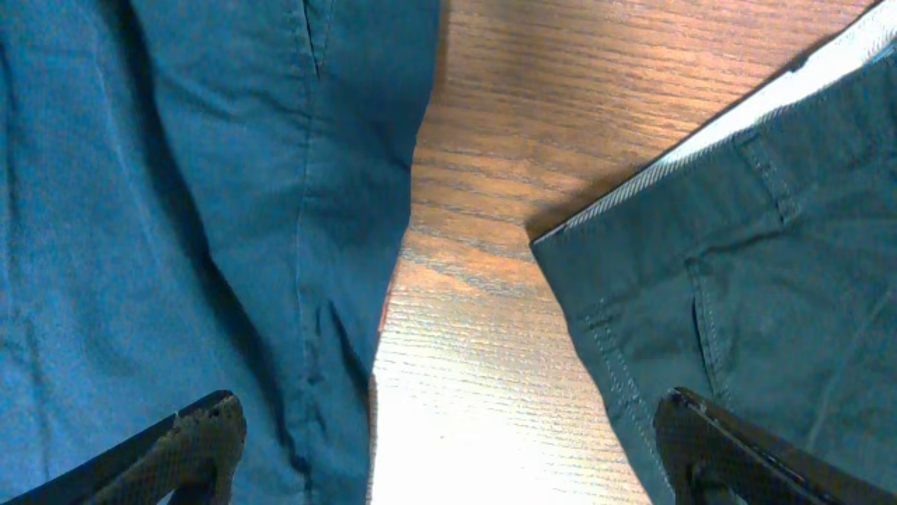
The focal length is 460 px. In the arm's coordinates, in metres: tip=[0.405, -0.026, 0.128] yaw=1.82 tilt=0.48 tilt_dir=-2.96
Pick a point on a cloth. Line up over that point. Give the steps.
Cloth: at (723, 274)
Spot straight below the gripper: (440, 326)
Error right in the picture ≈ 0.145 m
Error up in the picture ≈ 0.028 m
Picture right, in the arm's axes = (cos(yaw), sin(yaw)) = (cos(1.82), sin(1.82)) = (-0.247, 0.969)
Picture up, in the arm's axes = (-sin(yaw), cos(yaw)) = (-0.969, -0.247)
Move = error right × picture right + error up × picture up = 0.145 × (-0.247, 0.969) + 0.028 × (-0.969, -0.247) = (-0.063, 0.134) m
Target = tip + move = (0.405, -0.026) + (-0.063, 0.134) = (0.342, 0.108) m
Length of the move = √((-0.063)² + 0.134²) = 0.148 m
Lined up before moving (within 0.02 m)? 0.148 ≥ 0.02, so no
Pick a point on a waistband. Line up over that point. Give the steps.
Waistband: at (746, 180)
Spot straight below the gripper: (440, 326)
Error right in the picture ≈ 0.157 m
Error up in the picture ≈ 0.077 m
Picture right, in the arm's axes = (cos(yaw), sin(yaw)) = (cos(1.82), sin(1.82)) = (-0.247, 0.969)
Picture up, in the arm's axes = (-sin(yaw), cos(yaw)) = (-0.969, -0.247)
Move = error right × picture right + error up × picture up = 0.157 × (-0.247, 0.969) + 0.077 × (-0.969, -0.247) = (-0.113, 0.133) m
Target = tip + move = (0.405, -0.026) + (-0.113, 0.133) = (0.292, 0.107) m
Length of the move = √((-0.113)² + 0.133²) = 0.175 m
Lined up before moving (within 0.02 m)? 0.175 ≥ 0.02, so no
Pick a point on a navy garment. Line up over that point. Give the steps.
Navy garment: at (210, 118)
Spot straight below the gripper: (440, 326)
Error right in the picture ≈ -0.093 m
Error up in the picture ≈ 0.089 m
Picture right, in the arm's axes = (cos(yaw), sin(yaw)) = (cos(1.82), sin(1.82)) = (-0.247, 0.969)
Picture up, in the arm's axes = (-sin(yaw), cos(yaw)) = (-0.969, -0.247)
Move = error right × picture right + error up × picture up = -0.093 × (-0.247, 0.969) + 0.089 × (-0.969, -0.247) = (-0.063, -0.112) m
Target = tip + move = (0.405, -0.026) + (-0.063, -0.112) = (0.342, -0.138) m
Length of the move = √((-0.063)² + (-0.112)²) = 0.129 m
Lined up before moving (within 0.02 m)? 0.129 ≥ 0.02, so no
